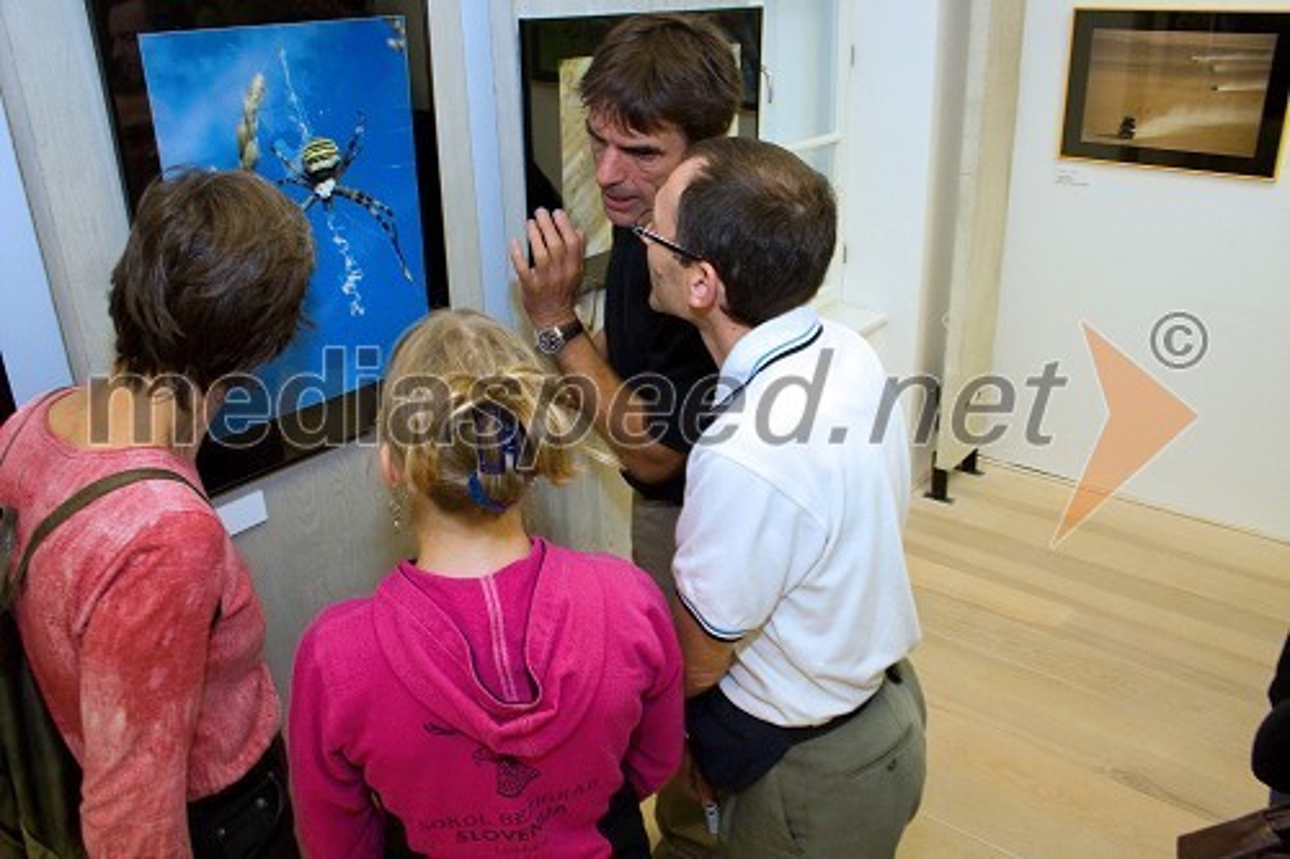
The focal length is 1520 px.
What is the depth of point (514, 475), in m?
1.894
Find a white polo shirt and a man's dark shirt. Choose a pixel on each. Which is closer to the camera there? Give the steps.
White polo shirt: pixel (798, 524), depth ≈ 202.5 cm
Man's dark shirt: pixel (654, 357), depth ≈ 252.0 cm
Compare the depths: 202.5 < 252.0
Closer to the camera: white polo shirt
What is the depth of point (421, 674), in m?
1.865
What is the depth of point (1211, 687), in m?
3.577
